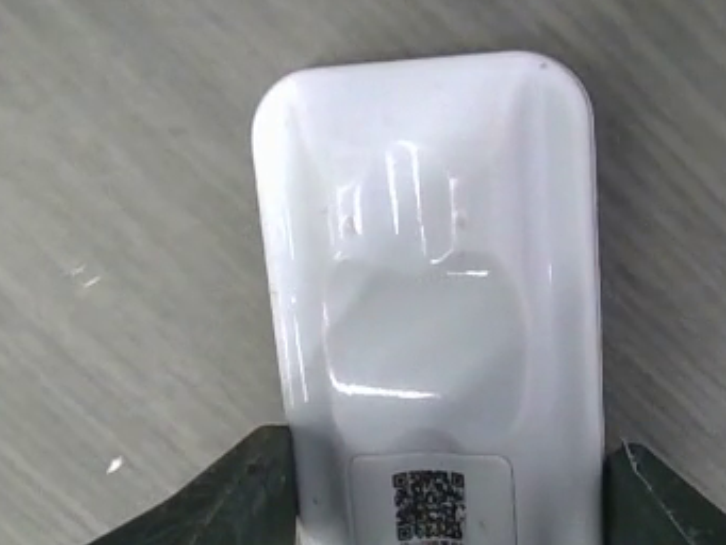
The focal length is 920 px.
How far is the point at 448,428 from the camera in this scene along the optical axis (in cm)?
12.9

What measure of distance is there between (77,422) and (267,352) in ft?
0.121

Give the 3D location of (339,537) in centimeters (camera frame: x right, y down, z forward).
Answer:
(-0.3, 3.9, 13.5)

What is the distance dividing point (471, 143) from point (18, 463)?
0.101 m

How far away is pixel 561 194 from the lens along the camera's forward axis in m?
0.123

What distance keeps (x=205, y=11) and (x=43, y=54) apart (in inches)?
1.07

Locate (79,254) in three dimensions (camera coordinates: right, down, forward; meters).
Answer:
(-0.046, -0.003, 0.159)

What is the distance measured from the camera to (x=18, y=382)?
0.543 ft

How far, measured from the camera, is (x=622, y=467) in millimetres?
127

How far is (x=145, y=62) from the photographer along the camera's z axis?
15.2 centimetres

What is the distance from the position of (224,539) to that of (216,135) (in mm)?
71

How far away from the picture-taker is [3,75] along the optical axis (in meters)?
0.156

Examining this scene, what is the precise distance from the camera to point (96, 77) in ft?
0.505

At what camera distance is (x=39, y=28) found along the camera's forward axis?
0.154 m

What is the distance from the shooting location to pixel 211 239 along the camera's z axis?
0.509 feet

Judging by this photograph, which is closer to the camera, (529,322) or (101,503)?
(529,322)

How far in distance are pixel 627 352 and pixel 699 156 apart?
33 millimetres

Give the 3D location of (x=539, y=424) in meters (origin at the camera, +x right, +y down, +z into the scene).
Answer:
(0.025, 0.021, 0.126)

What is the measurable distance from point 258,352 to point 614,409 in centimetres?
6.0

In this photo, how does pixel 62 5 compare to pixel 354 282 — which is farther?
pixel 62 5

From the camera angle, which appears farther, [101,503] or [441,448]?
[101,503]
